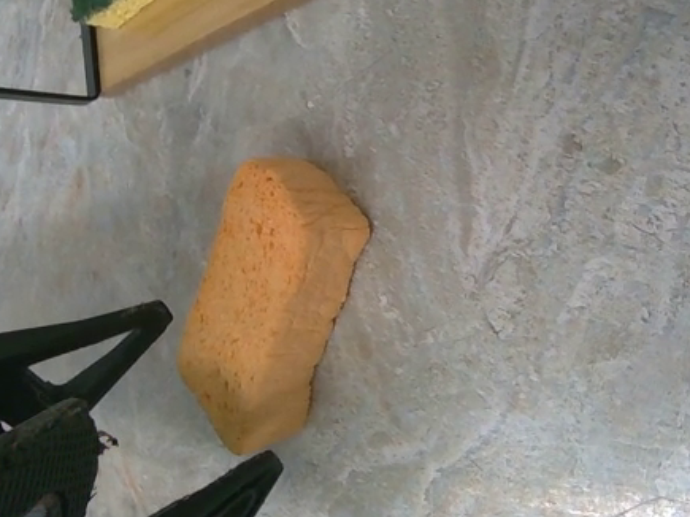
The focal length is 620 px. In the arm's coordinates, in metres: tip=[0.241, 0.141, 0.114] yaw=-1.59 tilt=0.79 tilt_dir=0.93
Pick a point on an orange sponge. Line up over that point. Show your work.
Orange sponge: pixel (292, 235)
Going straight down, the gripper lands at: (635, 317)
Offset right in the image ≈ -0.107 m
Offset up in the image ≈ 0.021 m
Image right, in the arm's axes = (cos(yaw), sin(yaw)) = (cos(-1.59), sin(-1.59)) = (-0.019, -1.000)
Image up, in the arm's axes = (-sin(yaw), cos(yaw)) = (1.000, -0.019)
Move = offset right × image right + offset up × image up = -0.107 × (-0.019, -1.000) + 0.021 × (1.000, -0.019) = (0.023, 0.107) m
Target = tip + move = (0.241, 0.141) + (0.023, 0.107) = (0.264, 0.248) m
Distance to move = √(0.023² + 0.107²) = 0.109 m
Lined up already (within 0.02 m)? 0.109 ≥ 0.02, so no
